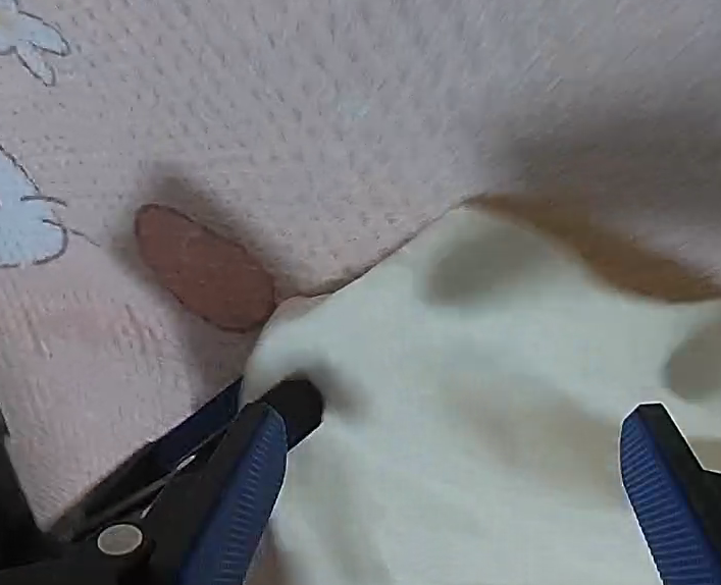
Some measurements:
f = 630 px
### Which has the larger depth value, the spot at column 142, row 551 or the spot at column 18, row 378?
the spot at column 18, row 378

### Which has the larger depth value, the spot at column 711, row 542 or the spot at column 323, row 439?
the spot at column 323, row 439

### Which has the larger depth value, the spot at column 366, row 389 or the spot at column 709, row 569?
the spot at column 366, row 389

